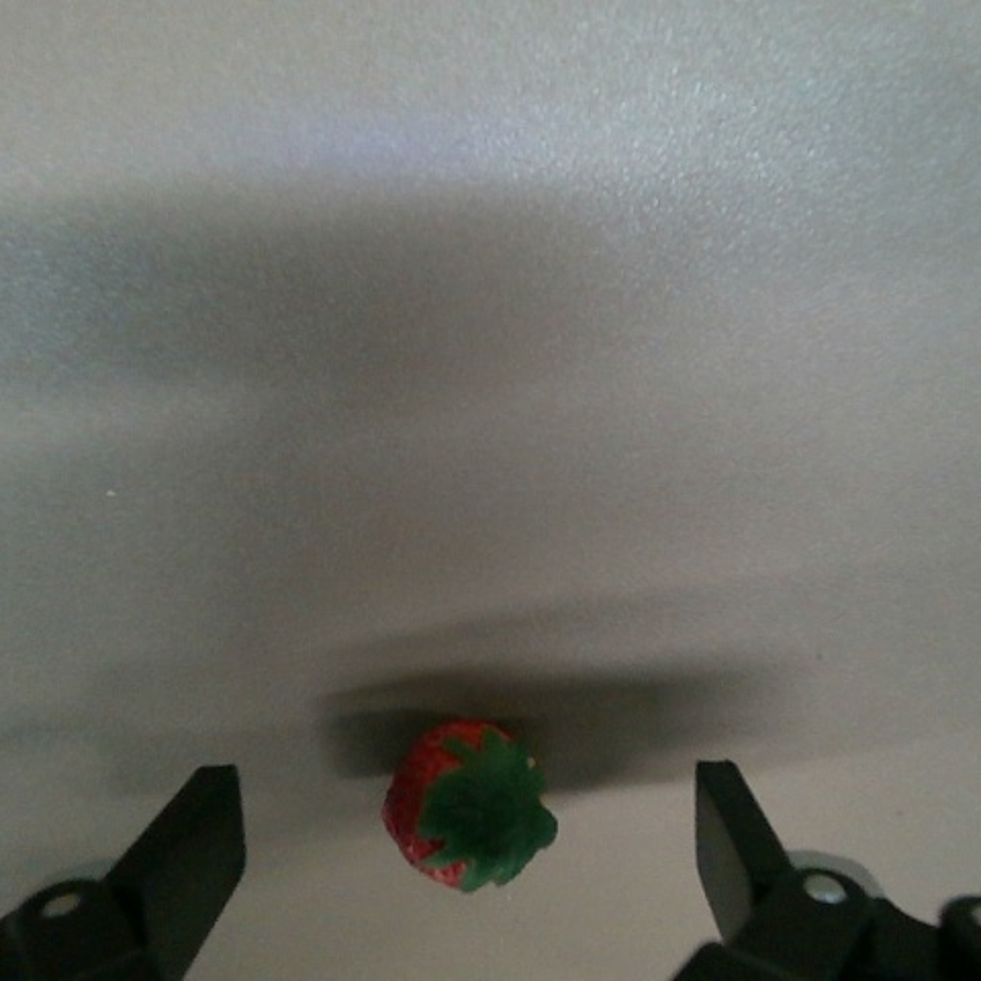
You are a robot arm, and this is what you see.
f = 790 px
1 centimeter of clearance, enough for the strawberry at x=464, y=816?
no
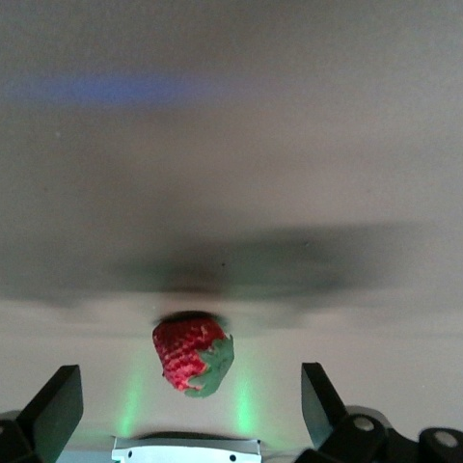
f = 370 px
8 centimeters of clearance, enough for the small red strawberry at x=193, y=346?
yes
